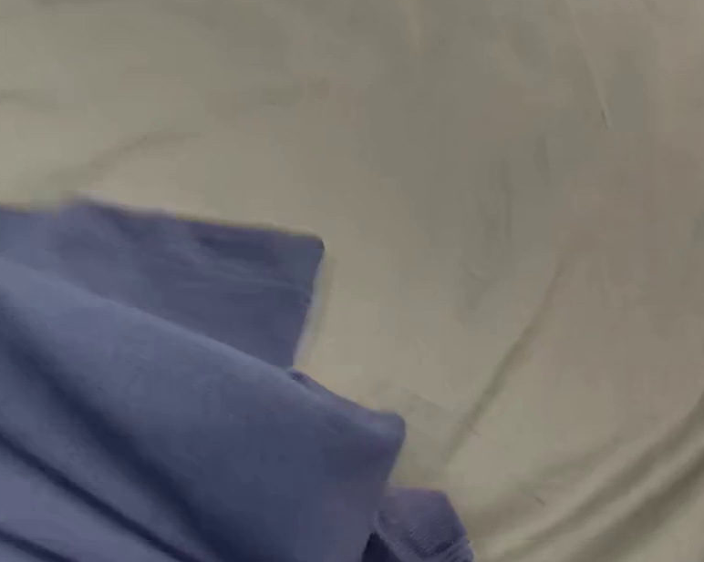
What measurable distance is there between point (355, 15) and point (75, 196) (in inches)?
5.87

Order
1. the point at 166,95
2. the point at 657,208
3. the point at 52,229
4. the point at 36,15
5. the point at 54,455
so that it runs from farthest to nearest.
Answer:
the point at 36,15
the point at 166,95
the point at 657,208
the point at 52,229
the point at 54,455

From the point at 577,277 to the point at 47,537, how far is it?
15.9 centimetres

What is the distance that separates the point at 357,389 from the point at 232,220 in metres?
0.063

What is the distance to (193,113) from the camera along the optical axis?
0.184 meters

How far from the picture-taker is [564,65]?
8.32 inches

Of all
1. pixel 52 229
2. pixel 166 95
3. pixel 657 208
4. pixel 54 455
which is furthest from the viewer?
pixel 166 95

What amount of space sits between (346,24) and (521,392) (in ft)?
0.568

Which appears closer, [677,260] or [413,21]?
[677,260]

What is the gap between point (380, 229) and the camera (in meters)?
0.156

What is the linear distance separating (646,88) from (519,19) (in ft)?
0.222

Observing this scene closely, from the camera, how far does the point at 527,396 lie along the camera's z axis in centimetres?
14.1

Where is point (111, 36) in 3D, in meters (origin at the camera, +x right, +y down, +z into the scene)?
(-0.111, -0.125, 0.221)

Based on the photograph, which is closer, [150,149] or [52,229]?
[52,229]

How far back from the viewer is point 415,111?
0.610 feet

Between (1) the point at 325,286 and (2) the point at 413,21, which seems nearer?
(1) the point at 325,286

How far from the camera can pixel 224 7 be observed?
0.230 metres

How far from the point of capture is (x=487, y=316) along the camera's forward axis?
144 millimetres

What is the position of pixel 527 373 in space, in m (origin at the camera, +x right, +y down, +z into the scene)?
(0.051, 0.025, 0.143)

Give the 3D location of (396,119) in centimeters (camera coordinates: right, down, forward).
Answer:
(1.7, -5.8, 18.3)

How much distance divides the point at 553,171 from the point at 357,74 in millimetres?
82

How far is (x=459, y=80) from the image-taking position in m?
0.198

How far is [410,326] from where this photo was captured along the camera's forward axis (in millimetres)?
143
